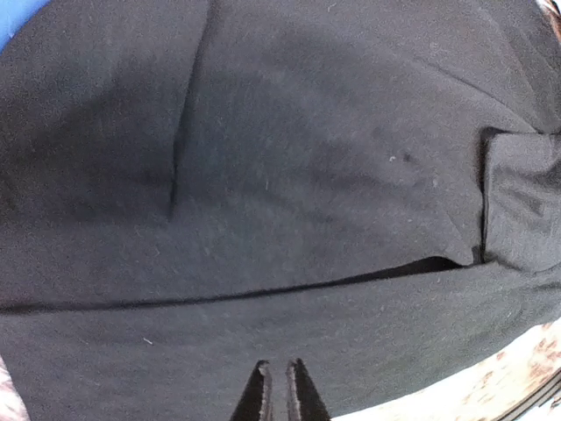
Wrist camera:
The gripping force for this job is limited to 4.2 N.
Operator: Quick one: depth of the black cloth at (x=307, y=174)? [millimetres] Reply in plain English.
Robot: The black cloth at (x=307, y=174) sits 186 mm from the camera.
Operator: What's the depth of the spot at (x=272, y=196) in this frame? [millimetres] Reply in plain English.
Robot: The estimated depth of the spot at (x=272, y=196) from the camera is 183 mm.
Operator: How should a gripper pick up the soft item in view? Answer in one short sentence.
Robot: Pinch a raised fold or edge of the fabric gently and lift slowly so it doesn't slip or bunch up.
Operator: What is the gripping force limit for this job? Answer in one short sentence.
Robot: The gripping force limit is 4.2 N.
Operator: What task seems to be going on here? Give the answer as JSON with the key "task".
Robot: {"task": "handling a piece of dark fabric, possibly folding or smoothing it"}
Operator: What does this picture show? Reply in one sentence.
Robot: A dark, creased piece of fabric with folds fills most of the view, with a gripper's dark fingertips at the bottom edge and a pale mottled surface peeking out at the corners.
